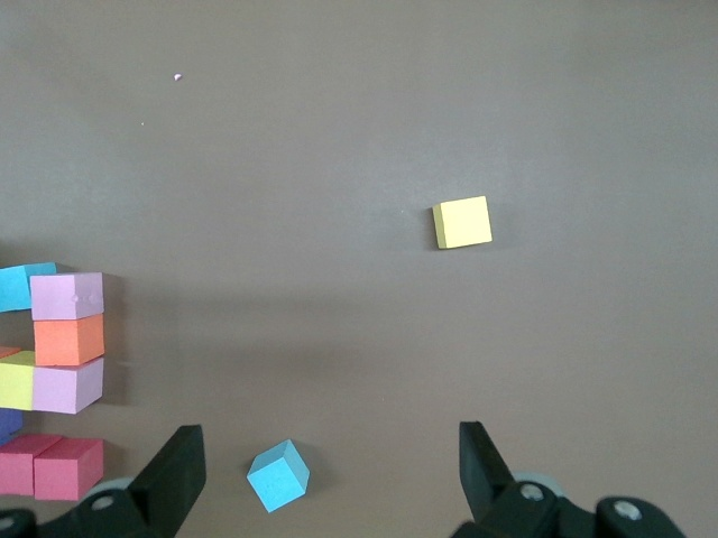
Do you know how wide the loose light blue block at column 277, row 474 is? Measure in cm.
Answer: 7.8 centimeters
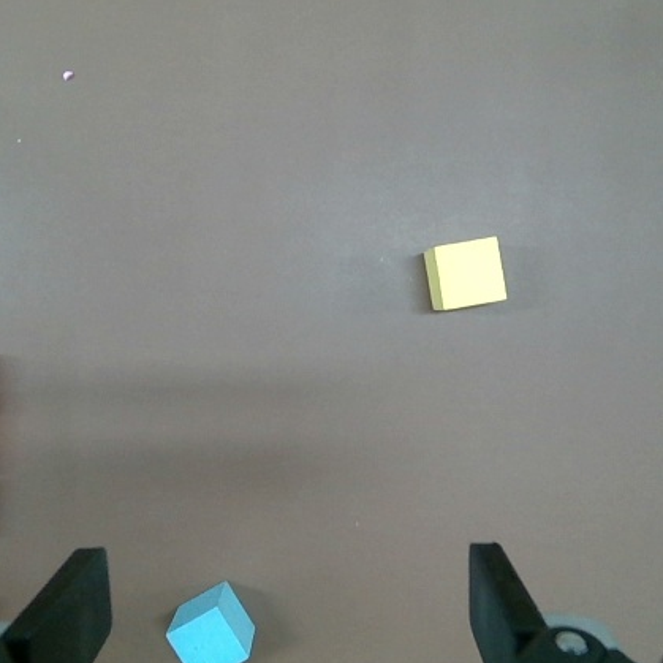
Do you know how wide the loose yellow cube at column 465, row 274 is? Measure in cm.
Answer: 6.8 centimeters
